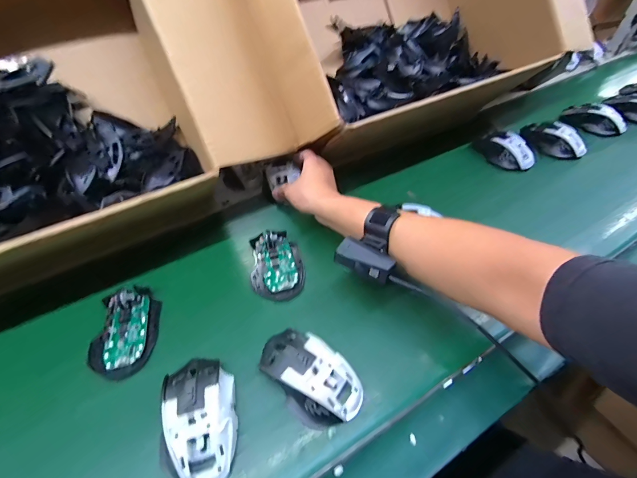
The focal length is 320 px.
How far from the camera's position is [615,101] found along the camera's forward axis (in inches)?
28.30

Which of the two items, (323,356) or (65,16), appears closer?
(323,356)

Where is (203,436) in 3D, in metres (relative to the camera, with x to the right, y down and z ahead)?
(-0.105, 0.181, 0.295)

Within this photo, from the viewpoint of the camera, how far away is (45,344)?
42.4 cm

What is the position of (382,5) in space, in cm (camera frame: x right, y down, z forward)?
(14.1, -51.5, 71.3)

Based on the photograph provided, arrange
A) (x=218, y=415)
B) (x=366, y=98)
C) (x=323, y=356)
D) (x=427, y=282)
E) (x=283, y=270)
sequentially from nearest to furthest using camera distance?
(x=218, y=415)
(x=323, y=356)
(x=427, y=282)
(x=283, y=270)
(x=366, y=98)

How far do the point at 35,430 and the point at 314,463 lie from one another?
1.104 feet

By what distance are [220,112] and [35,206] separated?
276 millimetres

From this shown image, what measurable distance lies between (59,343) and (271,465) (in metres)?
0.344

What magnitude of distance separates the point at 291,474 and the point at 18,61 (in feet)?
2.205

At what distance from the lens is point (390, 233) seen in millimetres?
394

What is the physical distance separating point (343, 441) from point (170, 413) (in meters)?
0.168

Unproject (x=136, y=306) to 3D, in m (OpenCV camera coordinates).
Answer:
(-0.229, 0.085, 0.407)

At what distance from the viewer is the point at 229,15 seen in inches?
18.19

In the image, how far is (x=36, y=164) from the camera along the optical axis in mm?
445

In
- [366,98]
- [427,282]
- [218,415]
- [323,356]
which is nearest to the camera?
[218,415]

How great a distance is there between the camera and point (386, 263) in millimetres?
372

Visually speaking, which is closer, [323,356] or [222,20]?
[323,356]

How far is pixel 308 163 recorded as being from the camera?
1.620ft

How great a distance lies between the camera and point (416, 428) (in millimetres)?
314

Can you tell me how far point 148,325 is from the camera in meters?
0.398

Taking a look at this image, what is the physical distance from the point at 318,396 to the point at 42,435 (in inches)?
13.52

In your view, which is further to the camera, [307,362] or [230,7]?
[230,7]
